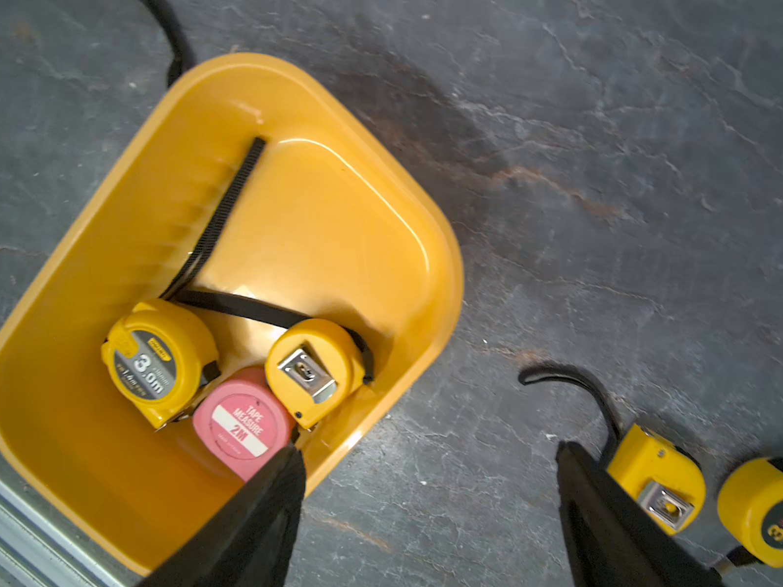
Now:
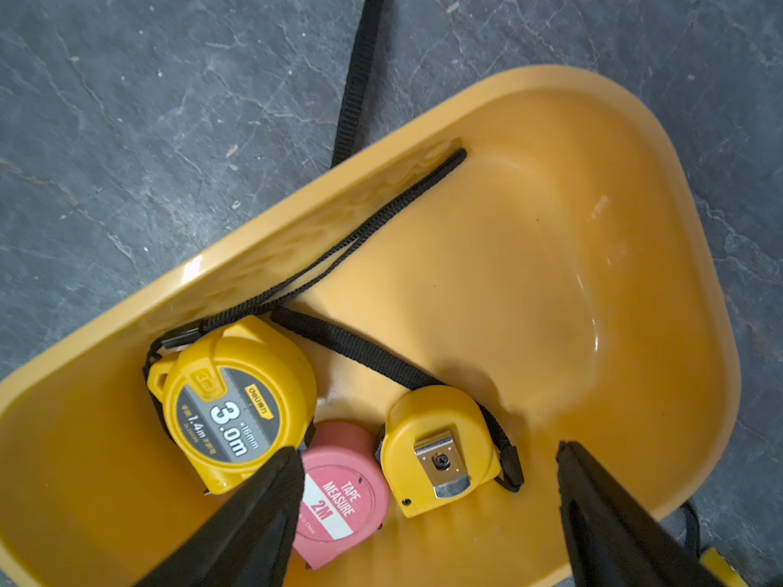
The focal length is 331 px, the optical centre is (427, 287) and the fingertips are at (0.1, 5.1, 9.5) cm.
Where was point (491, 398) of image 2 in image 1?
[356, 320]
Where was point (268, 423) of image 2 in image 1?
[169, 364]
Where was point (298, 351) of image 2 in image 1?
[191, 315]
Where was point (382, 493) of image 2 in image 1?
[277, 410]
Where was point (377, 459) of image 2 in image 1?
[267, 384]
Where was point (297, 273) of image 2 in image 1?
[185, 263]
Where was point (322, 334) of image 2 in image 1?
[213, 303]
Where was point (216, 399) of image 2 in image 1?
[134, 354]
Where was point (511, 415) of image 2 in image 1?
[378, 330]
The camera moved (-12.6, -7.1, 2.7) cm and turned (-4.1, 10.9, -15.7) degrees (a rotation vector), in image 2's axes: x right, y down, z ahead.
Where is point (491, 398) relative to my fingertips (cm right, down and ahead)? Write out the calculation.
Match in image 1: (356, 320)
Lens distortion: small
Without the rotation = (356, 320) rotated by (4.1, -10.9, 15.7) degrees = (284, 267)
Parallax in x = 284 − 491 = -207 px
Pixels from centre = 284 − 427 = -143 px
Depth = (focal length × move right − pixels from centre × move ahead) ÷ parallax = (331 × (-12.6) − (-143) × 2.7) ÷ (-207) = (-4170.6 − (-386.1)) ÷ (-207) = -3784.5 ÷ (-207) = 18.3 cm
Right of the camera ≈ 3.5 cm
Down from the camera ≈ 5.7 cm
Offset = (right, down, depth) − fingertips = (3.5, 5.7, 18.3) − (0.1, 5.1, 9.5) = (3.4, 0.6, 8.8) cm
Is that point where the fingertips would close? no
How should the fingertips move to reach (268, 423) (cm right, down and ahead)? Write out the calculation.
Match in image 1: (169, 364)
Lens distortion: small
Without the rotation = (169, 364) rotated by (4.1, -10.9, 15.7) degrees = (40, 257)
Parallax in x = 40 − 268 = -228 px
Pixels from centre = 40 − 427 = -387 px
Depth = (focal length × move right − pixels from centre × move ahead) ÷ parallax = (331 × (-12.6) − (-387) × 2.7) ÷ (-228) = (-4170.6 − (-1044.9)) ÷ (-228) = -3125.7 ÷ (-228) = 13.7 cm
Right of the camera ≈ -6.6 cm
Down from the camera ≈ 5.3 cm
Offset = (right, down, depth) − fingertips = (-6.6, 5.3, 13.7) − (0.1, 5.1, 9.5) = (-6.7, 0.2, 4.2) cm
Is that point where the fingertips would close? no
